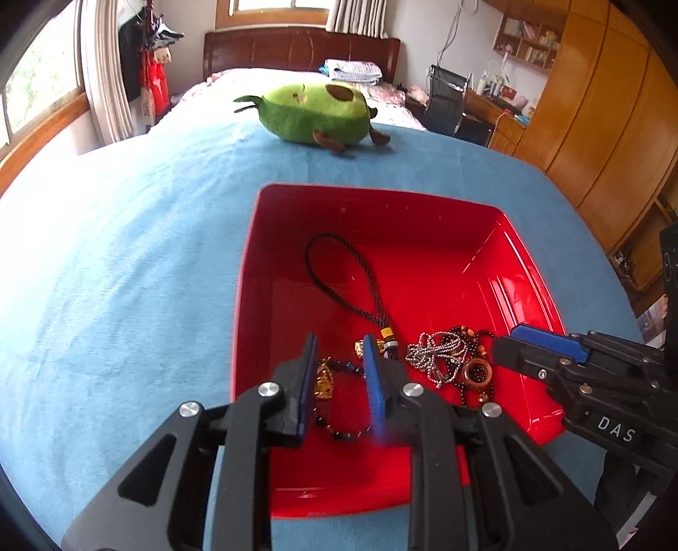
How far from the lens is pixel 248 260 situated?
160mm

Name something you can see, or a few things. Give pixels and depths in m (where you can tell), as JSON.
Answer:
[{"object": "blue bedspread", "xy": [126, 254], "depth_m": 0.216}, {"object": "gold pendant", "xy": [323, 381], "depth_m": 0.176}, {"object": "red tray", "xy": [254, 271], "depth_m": 0.176}, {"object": "small brownish ring", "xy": [479, 371]}]

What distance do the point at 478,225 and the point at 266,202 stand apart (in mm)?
219

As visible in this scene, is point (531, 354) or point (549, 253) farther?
point (549, 253)

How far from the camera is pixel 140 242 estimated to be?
22.7 centimetres

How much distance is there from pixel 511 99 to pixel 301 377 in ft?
10.469

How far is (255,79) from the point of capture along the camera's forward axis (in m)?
1.509

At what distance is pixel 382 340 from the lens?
0.204 meters

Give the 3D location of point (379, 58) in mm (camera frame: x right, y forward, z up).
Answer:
(370, 1776, 2065)

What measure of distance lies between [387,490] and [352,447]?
4.1 cm

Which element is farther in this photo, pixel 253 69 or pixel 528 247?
pixel 253 69

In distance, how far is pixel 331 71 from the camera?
61.62 inches

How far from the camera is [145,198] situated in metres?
0.269

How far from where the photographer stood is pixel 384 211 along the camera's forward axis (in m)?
0.236

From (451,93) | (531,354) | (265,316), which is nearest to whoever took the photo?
(531,354)

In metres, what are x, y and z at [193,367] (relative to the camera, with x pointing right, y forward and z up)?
(-0.113, 0.170, -0.068)

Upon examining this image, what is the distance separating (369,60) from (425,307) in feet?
8.507

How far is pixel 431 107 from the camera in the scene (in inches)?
72.37
